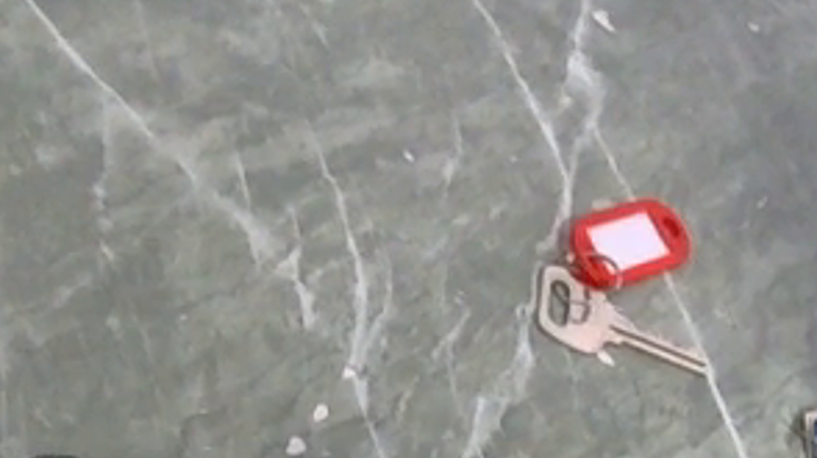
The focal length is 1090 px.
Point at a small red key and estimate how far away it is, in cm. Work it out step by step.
Position in the image: (626, 242)
Edges: (616, 205), (639, 280)
Size in the image = √((639 - 616)² + (280 - 205)²) = 78 px
True size ≈ 2.3 cm
Depth = focal length × true size / size in the image = 1090 × 2.3 / 78 = 32.1 cm
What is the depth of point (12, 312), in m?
0.22
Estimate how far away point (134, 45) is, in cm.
27.0
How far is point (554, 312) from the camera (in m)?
0.28
